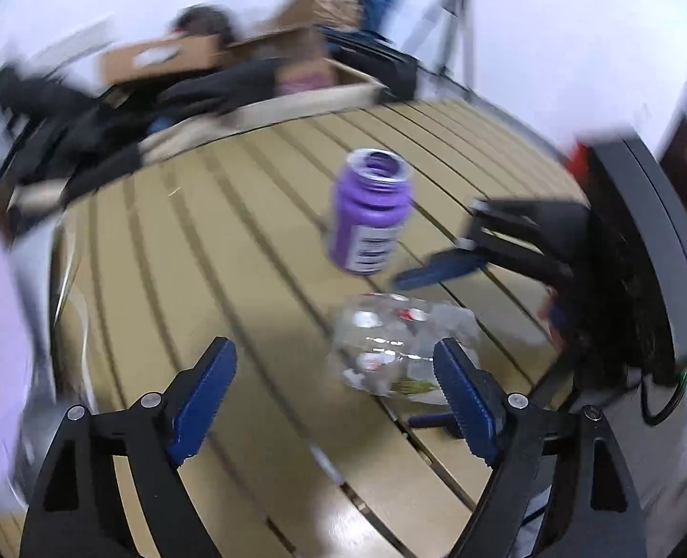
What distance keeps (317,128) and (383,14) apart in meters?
0.627

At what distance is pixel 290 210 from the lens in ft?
0.961

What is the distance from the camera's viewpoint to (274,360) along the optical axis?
0.210m

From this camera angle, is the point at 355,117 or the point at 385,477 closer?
the point at 385,477

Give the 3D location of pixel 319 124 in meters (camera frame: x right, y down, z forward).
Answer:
(-0.036, -0.237, 0.400)

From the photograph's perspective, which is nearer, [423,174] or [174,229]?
[174,229]

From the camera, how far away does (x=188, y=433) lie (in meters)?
0.064

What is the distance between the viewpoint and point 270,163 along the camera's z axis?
33.4 centimetres

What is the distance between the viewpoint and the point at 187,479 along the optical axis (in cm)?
15.0

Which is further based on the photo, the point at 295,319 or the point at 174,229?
the point at 174,229

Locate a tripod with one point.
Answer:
[450, 21]

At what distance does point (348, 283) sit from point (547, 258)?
0.163 metres

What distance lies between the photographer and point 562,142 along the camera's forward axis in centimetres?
123.5

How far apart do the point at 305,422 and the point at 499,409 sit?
0.154m

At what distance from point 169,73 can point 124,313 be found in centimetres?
40.2

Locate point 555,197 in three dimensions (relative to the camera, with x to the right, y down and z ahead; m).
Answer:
(0.362, -0.132, 0.385)

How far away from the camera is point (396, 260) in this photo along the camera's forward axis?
274 mm

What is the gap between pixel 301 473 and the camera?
0.168 meters

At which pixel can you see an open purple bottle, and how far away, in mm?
(369, 211), 195 mm
